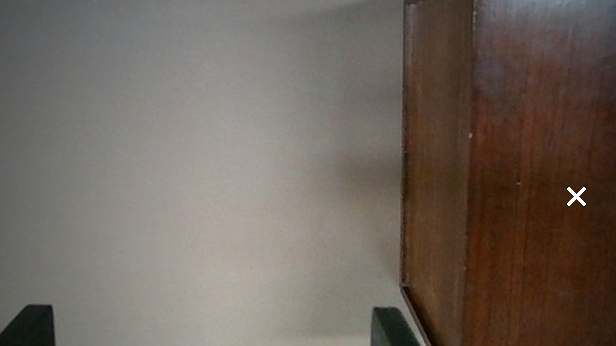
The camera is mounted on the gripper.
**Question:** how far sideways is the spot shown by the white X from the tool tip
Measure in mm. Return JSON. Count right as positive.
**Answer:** {"right_mm": 256}

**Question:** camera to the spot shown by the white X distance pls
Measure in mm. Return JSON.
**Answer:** {"value_mm": 399}

